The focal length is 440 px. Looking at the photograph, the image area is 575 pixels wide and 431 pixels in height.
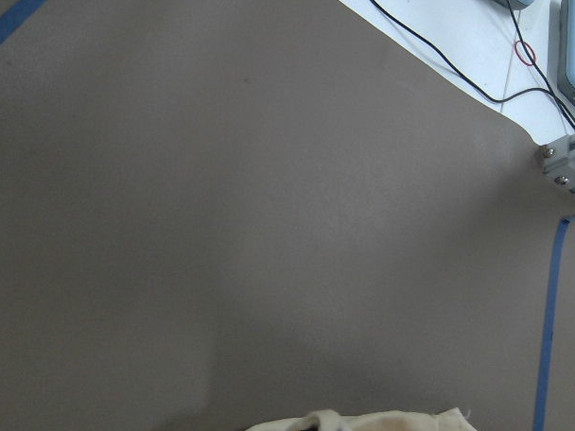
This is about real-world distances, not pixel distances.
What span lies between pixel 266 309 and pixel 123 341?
7.3 centimetres

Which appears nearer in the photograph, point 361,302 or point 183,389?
point 183,389

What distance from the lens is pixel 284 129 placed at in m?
0.282

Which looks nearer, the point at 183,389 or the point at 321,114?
the point at 183,389

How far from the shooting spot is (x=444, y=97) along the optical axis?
358 millimetres

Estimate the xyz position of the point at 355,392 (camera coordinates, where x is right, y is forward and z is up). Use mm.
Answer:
(38, 244, -99)

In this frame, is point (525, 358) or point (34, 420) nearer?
point (34, 420)

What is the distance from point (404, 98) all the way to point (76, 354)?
277 mm

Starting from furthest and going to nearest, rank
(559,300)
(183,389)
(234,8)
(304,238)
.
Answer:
(559,300) > (234,8) > (304,238) > (183,389)

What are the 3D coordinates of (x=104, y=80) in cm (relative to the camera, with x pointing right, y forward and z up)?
(-10.1, 24.4, 7.4)

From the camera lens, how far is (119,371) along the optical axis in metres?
0.201

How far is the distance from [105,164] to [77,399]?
11.3 cm

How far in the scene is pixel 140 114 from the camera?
246 mm

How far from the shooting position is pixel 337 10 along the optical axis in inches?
13.32

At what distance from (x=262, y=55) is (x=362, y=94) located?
7.8cm

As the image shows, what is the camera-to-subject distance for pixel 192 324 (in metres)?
0.221

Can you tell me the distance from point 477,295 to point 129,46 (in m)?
0.274

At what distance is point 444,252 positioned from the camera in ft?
0.997

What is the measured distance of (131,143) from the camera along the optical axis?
0.783 ft

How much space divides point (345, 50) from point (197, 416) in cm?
26.4

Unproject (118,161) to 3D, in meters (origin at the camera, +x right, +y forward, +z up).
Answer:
(-0.089, 0.233, 0.029)

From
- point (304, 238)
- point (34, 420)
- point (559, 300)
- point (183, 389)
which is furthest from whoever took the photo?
point (559, 300)

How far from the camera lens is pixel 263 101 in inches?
11.14
